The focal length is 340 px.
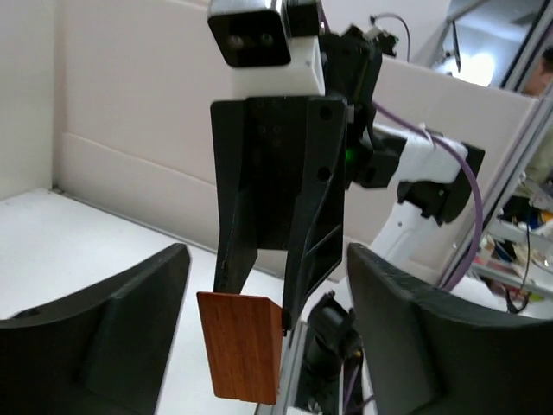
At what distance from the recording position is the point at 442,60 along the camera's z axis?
73.83 inches

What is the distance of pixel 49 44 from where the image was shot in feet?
2.470

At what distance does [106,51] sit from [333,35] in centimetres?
73.3

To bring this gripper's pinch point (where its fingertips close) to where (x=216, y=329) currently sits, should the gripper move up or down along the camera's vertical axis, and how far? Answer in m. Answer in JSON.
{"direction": "down", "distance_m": 0.031}

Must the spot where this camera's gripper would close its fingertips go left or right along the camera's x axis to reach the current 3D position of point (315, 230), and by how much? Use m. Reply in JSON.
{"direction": "right", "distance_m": 0.026}

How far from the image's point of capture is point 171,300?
5.01 inches

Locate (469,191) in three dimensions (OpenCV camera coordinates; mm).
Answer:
(280, -31, 493)

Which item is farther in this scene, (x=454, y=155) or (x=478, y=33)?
(x=478, y=33)

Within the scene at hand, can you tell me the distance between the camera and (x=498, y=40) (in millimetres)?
3070

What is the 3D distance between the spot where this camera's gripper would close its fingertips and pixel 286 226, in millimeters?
52

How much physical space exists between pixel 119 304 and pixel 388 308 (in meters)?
0.072

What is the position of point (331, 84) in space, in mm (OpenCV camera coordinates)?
(39, -96, 252)

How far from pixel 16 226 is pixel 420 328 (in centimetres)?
85.1

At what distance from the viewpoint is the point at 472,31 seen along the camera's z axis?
3068 millimetres

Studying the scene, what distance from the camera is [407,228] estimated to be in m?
0.513

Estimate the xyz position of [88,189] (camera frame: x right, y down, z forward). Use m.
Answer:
(-0.519, -0.062, 0.914)

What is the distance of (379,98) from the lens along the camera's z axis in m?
0.696

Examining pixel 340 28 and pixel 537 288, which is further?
pixel 340 28

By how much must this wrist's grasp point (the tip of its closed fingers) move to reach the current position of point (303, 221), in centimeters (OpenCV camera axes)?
(1.8, -1.2, 2.0)

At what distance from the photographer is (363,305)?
4.76 inches

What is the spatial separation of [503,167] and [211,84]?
2.122ft

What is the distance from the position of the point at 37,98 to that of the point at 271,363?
90.2cm

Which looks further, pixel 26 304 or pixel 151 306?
pixel 26 304

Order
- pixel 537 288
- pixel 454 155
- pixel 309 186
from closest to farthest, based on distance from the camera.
pixel 309 186 < pixel 454 155 < pixel 537 288

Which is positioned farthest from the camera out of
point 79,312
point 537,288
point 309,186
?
point 537,288

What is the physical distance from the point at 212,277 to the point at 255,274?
113mm

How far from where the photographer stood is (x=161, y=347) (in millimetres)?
117
